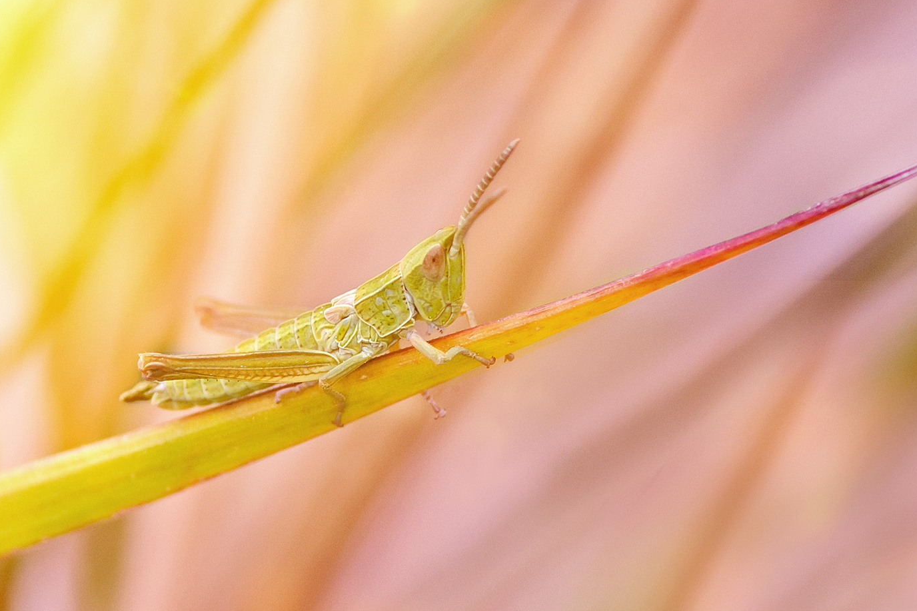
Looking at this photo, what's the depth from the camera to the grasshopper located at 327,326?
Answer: 3 cm
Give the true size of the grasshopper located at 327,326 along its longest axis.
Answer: 2 cm
